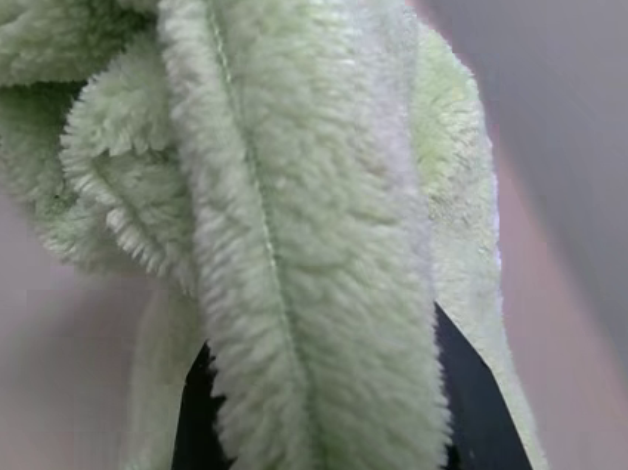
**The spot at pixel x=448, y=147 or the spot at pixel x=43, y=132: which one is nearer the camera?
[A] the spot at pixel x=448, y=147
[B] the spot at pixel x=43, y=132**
[B] the spot at pixel x=43, y=132

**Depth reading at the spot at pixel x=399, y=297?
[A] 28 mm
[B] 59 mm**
[B] 59 mm

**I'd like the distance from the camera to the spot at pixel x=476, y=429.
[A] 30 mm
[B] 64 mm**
[B] 64 mm

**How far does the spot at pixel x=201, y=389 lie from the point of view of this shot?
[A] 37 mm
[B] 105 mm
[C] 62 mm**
[C] 62 mm

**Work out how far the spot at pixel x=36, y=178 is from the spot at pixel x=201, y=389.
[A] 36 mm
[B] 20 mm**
[A] 36 mm

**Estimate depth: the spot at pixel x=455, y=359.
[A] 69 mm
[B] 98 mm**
[A] 69 mm

